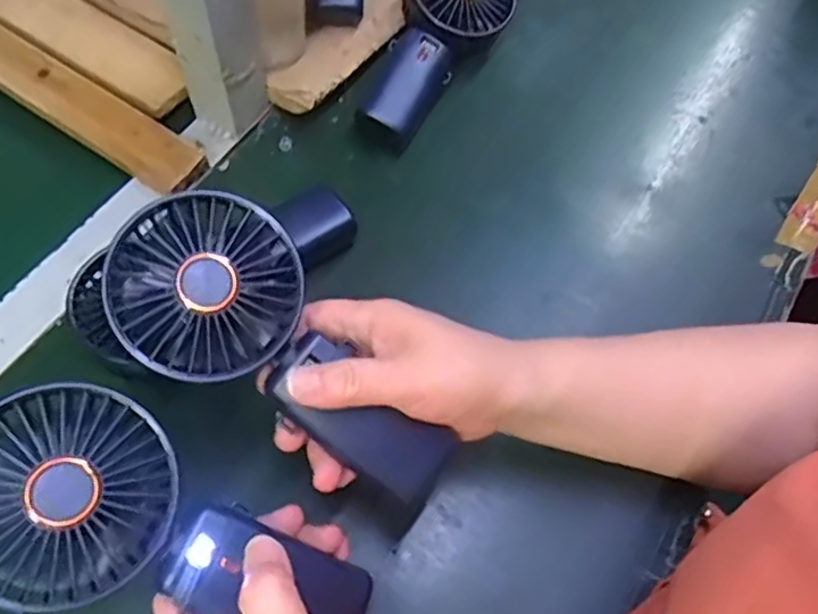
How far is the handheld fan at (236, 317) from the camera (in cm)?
32.6
